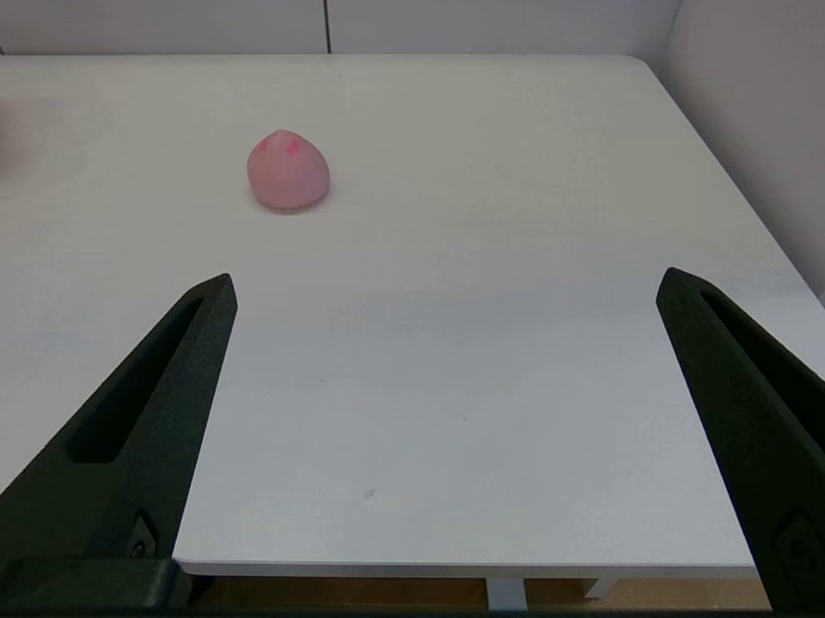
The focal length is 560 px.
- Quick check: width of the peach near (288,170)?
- About 62 mm
